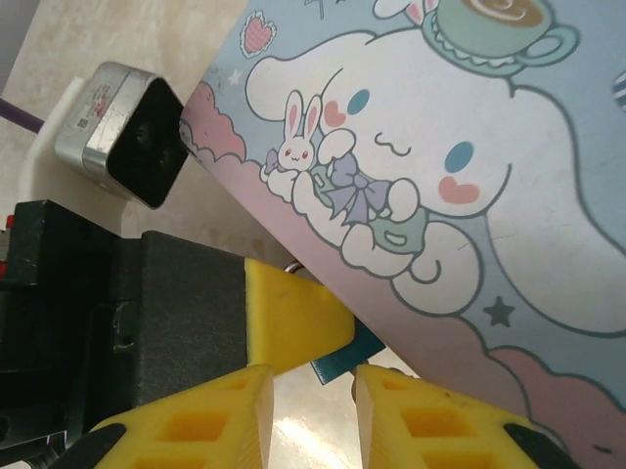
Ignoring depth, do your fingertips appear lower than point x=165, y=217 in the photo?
yes

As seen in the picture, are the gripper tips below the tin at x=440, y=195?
yes

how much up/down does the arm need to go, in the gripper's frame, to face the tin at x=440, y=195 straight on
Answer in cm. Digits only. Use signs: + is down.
-4.3

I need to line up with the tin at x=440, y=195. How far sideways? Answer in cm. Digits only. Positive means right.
2.9

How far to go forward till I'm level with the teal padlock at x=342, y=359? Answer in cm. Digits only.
2.6

